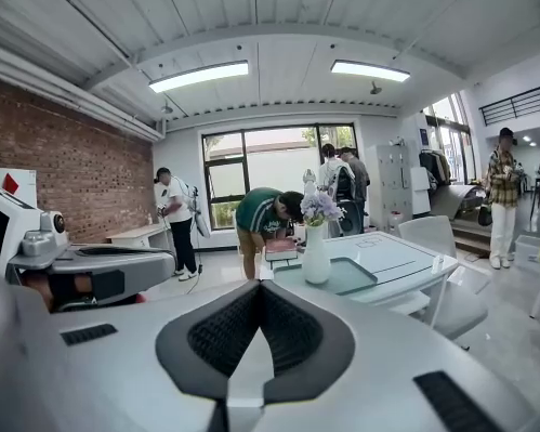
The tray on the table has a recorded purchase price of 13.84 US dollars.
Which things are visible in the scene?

Several people, a vase of flowers, a tray, a table, chairs, lockers, windows and ceiling lights.

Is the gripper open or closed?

It appears to be closed at the tips.

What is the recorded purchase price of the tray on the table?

The recorded purchase price of the tray is 13.84 US dollars.

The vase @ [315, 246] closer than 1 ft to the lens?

No

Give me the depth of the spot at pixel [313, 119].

10.1 ft

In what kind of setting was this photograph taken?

The photograph was taken in a bright indoor room with large windows and a brick wall on one side.

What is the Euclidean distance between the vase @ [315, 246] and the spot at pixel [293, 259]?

0.9 ft

